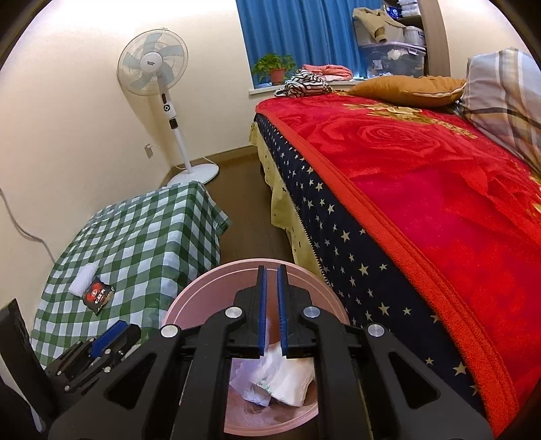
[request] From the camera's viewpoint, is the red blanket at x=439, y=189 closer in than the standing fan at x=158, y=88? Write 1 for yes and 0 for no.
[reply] 1
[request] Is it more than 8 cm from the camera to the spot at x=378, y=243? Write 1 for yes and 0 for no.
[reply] 1
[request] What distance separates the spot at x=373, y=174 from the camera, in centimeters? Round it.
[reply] 20 cm.
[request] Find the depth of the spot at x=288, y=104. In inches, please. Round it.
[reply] 25 in.
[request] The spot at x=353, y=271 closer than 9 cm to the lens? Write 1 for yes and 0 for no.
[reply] 0
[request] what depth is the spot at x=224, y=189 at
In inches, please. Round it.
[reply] 50 in.
